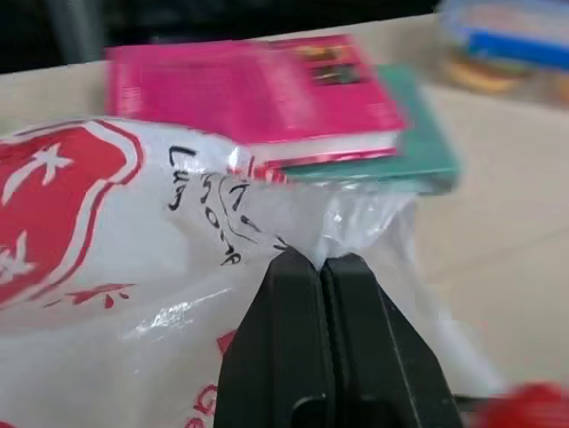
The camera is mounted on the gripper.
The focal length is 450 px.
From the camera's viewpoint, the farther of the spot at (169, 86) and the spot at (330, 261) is the spot at (169, 86).
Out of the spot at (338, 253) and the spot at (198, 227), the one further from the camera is the spot at (198, 227).
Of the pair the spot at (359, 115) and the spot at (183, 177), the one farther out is the spot at (359, 115).
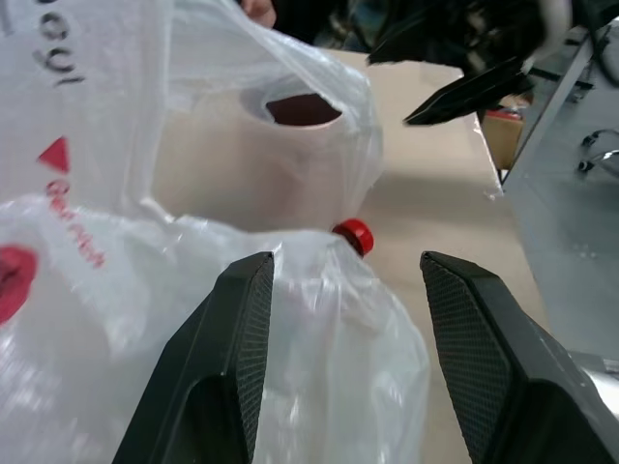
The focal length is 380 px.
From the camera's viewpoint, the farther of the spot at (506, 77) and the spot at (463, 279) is the spot at (506, 77).
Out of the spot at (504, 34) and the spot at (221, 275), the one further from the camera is the spot at (504, 34).
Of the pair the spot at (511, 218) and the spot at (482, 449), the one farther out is the spot at (511, 218).
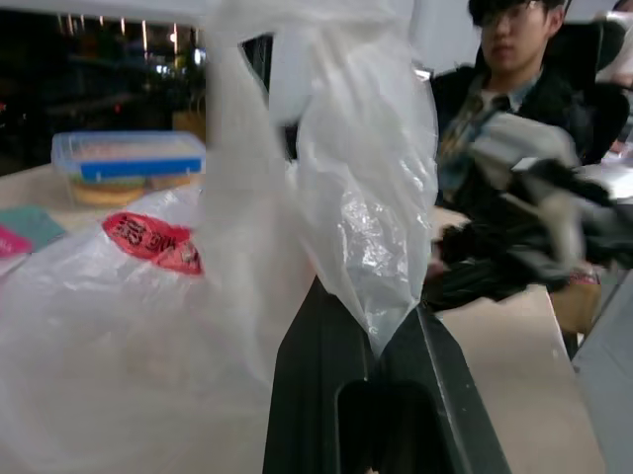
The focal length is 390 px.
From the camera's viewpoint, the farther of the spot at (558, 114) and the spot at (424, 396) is the spot at (558, 114).
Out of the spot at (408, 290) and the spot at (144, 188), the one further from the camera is the spot at (144, 188).
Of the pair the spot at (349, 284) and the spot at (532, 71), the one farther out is the spot at (532, 71).
